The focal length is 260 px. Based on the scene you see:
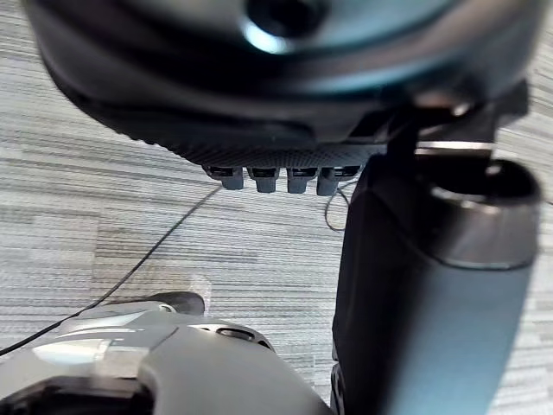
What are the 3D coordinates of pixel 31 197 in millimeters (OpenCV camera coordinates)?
(-466, -43, 460)

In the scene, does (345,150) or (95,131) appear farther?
(95,131)

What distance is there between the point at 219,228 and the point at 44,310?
0.339m

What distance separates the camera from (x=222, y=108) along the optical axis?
0.161ft

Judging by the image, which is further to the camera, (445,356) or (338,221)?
(338,221)

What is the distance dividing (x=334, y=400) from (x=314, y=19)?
0.092 meters

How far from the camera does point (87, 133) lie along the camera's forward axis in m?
0.489

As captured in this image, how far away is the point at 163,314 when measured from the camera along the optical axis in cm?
28.2

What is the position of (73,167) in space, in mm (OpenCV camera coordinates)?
(-401, -101, 478)

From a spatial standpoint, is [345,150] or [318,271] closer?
[345,150]

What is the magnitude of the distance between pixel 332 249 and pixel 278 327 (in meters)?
0.222

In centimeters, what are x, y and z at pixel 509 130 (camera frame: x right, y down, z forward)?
(77.6, -32.1, 90.3)

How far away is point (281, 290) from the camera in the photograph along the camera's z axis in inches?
23.37

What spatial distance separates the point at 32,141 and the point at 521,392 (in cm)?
141.7

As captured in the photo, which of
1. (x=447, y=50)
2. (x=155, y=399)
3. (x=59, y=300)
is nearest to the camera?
(x=447, y=50)

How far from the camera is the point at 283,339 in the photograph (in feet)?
1.926

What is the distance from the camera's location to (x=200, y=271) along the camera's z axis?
531 mm

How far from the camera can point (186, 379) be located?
0.084 metres

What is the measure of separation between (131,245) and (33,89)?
342 millimetres

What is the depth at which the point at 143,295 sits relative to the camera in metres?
0.499

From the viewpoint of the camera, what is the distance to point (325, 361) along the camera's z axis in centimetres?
60.5

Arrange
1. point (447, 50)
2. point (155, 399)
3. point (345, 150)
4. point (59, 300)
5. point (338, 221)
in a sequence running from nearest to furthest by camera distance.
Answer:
point (447, 50)
point (345, 150)
point (155, 399)
point (59, 300)
point (338, 221)
